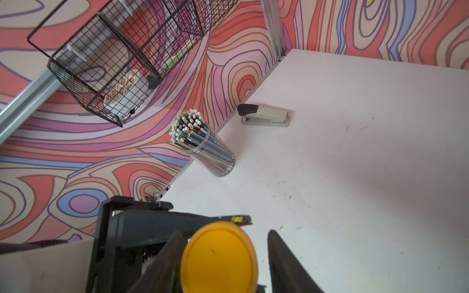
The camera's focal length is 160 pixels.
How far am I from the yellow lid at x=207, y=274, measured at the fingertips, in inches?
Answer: 1.2 inches
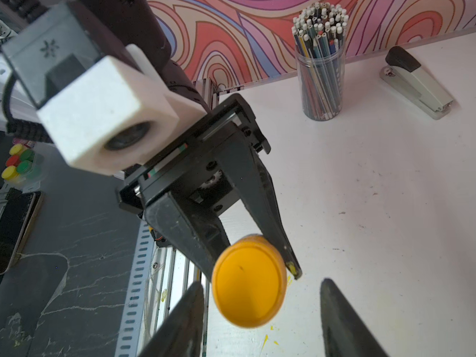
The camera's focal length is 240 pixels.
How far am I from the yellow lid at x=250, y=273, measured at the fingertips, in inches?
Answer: 0.5 inches
